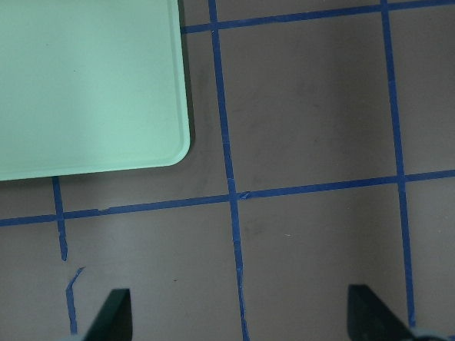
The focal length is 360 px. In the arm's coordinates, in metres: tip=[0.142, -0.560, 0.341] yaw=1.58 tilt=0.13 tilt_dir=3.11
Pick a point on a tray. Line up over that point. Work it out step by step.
Tray: at (74, 83)
Going straight down, the gripper lands at: (220, 214)
Error right in the image ≈ -0.197 m
Error up in the image ≈ 0.187 m
Image right, in the arm's axes = (cos(yaw), sin(yaw)) = (cos(1.58), sin(1.58)) = (-0.009, 1.000)
Image up, in the arm's axes = (-sin(yaw), cos(yaw)) = (-1.000, -0.009)
Move = error right × image right + error up × image up = -0.197 × (-0.009, 1.000) + 0.187 × (-1.000, -0.009) = (-0.185, -0.199) m
Goal = tip + move = (0.142, -0.560) + (-0.185, -0.199) = (-0.043, -0.759) m
Distance to move = √((-0.185)² + (-0.199)²) = 0.272 m
Lined up to begin with (within 0.02 m)? 0.272 ≥ 0.02, so no
